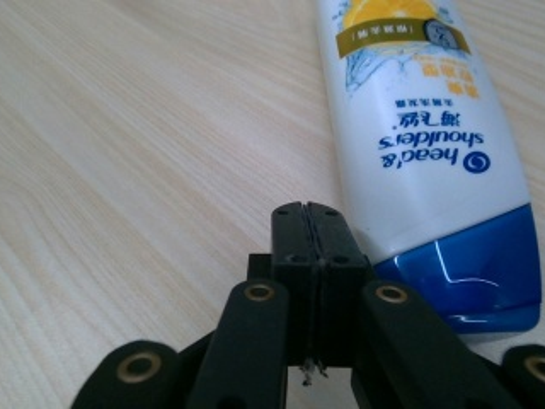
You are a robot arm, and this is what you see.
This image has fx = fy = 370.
pixel of the bottle:
(418,145)
